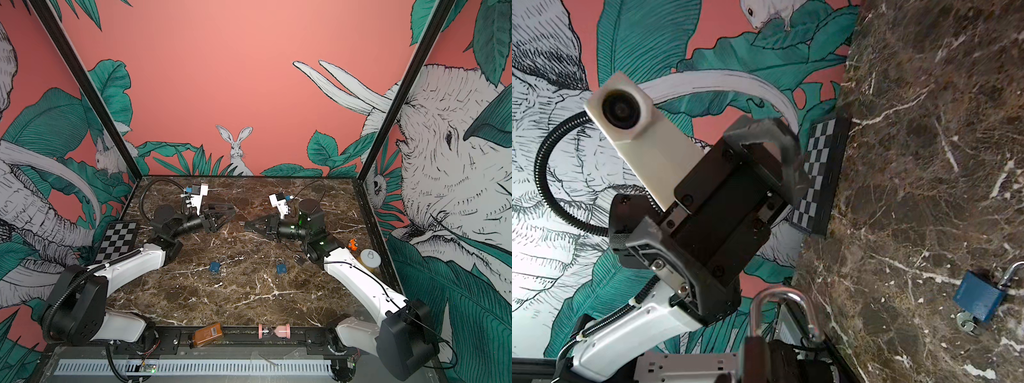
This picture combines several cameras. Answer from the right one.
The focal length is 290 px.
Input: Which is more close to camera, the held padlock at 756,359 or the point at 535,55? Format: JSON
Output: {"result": "held padlock at 756,359"}
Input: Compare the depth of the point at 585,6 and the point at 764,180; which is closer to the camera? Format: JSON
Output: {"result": "point at 764,180"}
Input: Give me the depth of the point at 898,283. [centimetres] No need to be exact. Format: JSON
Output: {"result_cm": 42}
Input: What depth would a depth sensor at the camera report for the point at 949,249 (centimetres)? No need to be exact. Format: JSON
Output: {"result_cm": 36}
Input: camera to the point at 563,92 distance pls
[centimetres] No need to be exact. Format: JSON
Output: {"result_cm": 59}
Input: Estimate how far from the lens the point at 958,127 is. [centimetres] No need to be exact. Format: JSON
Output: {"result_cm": 38}
